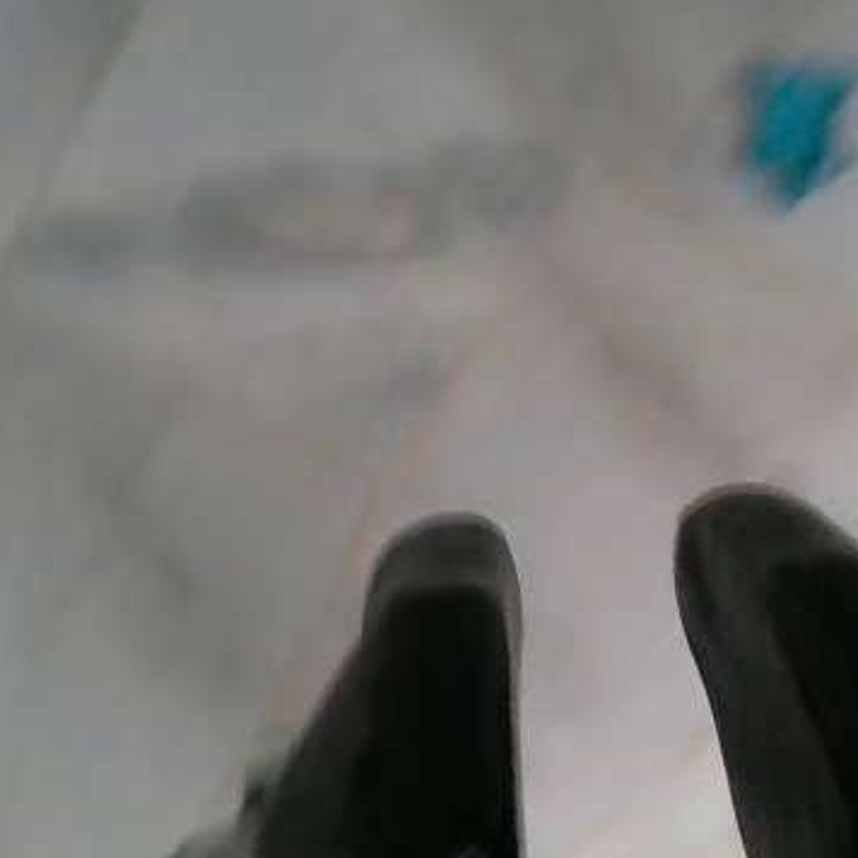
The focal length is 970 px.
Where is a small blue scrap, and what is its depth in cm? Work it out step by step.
Location: (791, 121)
Endpoints: (801, 59), (801, 201)
Span in pixels = 201 - 59 = 142 px
True span ≈ 9.4 cm
Depth = focal length × true span / span in pixels = 970 × 9.4 / 142 = 64.2 cm
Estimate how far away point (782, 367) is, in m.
0.627
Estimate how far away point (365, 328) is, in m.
0.646
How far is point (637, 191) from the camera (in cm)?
63.1
